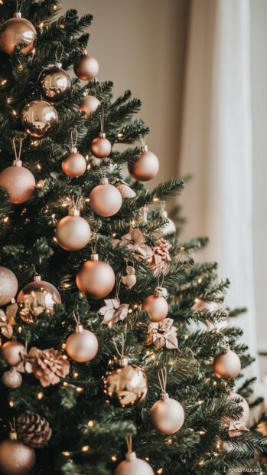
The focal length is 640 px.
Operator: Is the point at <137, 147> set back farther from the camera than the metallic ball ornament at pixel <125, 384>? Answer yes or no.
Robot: yes
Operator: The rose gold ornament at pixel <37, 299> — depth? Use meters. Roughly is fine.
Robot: It's 1.12 meters away.
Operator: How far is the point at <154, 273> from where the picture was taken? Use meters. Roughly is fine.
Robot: The point at <154, 273> sits about 1.30 meters away.
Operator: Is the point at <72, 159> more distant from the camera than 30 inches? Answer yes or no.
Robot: yes
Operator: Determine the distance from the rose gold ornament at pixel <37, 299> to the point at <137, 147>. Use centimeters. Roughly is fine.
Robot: Close to 44 centimeters.
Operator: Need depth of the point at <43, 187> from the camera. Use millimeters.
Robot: About 1196 millimeters.
